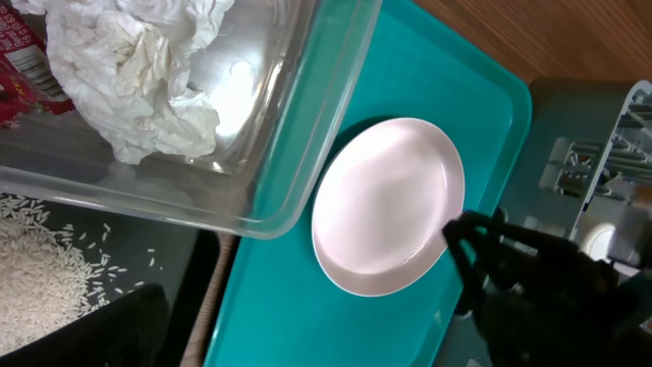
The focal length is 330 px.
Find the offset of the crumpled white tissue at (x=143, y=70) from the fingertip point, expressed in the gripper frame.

left 10.1 centimetres, then up 4.8 centimetres, then forward 12.0 centimetres

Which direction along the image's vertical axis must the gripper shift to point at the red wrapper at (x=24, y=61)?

up

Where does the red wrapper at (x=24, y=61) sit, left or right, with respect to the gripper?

left

